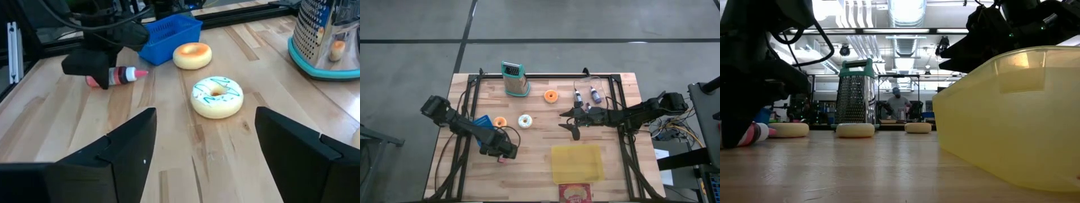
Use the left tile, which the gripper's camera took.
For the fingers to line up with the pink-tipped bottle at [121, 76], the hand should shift 0.145 m left.
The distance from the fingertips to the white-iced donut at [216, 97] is 0.211 m.
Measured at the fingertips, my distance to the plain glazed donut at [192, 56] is 0.332 m.
